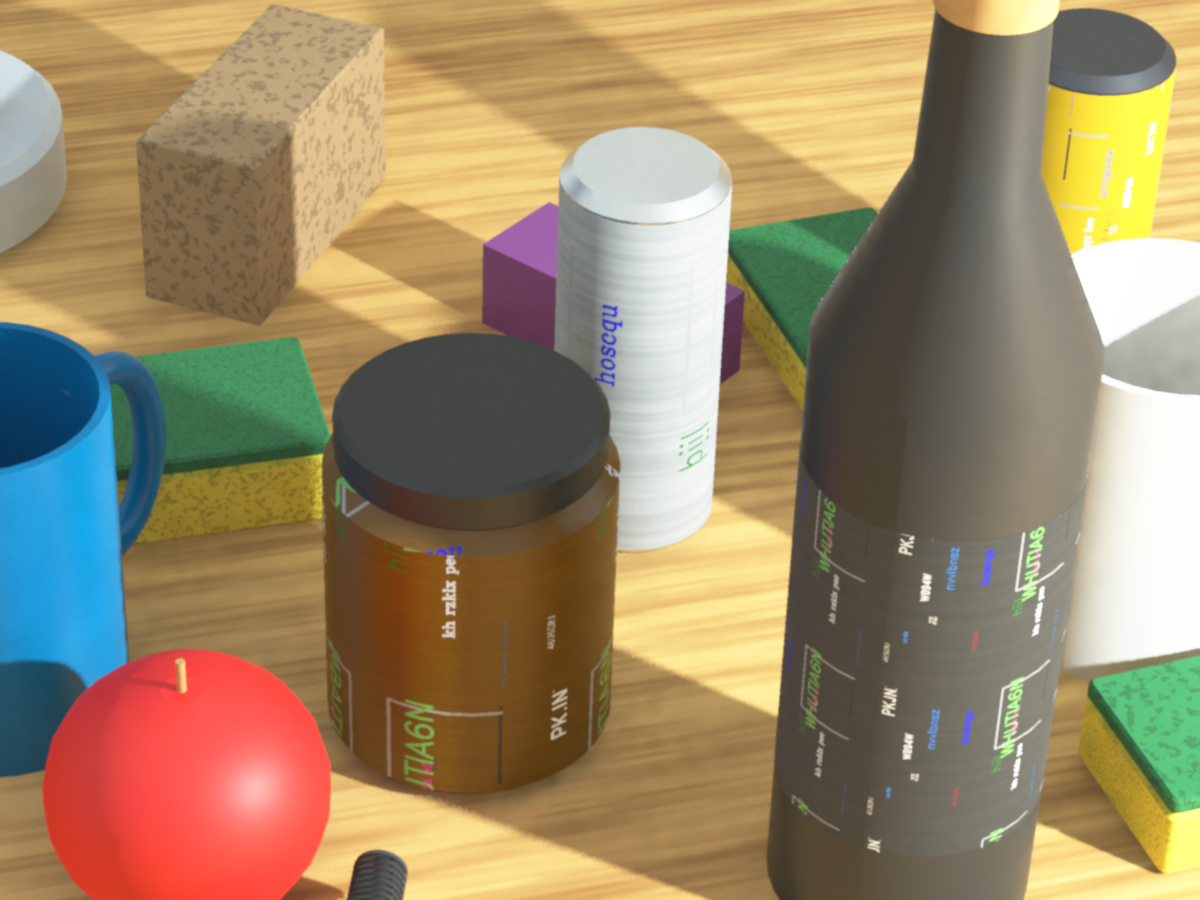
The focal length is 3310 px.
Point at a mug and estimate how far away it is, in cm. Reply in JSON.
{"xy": [65, 527], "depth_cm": 94.0}
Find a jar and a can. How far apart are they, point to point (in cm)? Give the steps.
Jar: at (470, 562), depth ≈ 92.1 cm
Can: at (648, 315), depth ≈ 101.5 cm
Offset in the image plane ≈ 8.9 cm
Depth offset = 101.5 - 92.1 = 9.4 cm
Distance = sqrt(offset in the image plane^2 + depth offset^2) = sqrt(8.9^2 + 9.4^2) = 12.9 cm
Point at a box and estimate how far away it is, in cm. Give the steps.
Position in the image: (262, 163)
Opposite edges: (146, 294), (374, 27)
Span in pixels = sqrt((374 - 146)^2 + (294 - 27)^2) = 351 px
Actual span ≈ 13.0 cm
Distance = focal length * actual span / span in pixels = 3310 * 13.0 / 351 = 122.6 cm
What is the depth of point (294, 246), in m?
1.184
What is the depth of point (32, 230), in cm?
120.9
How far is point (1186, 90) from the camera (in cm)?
132.6
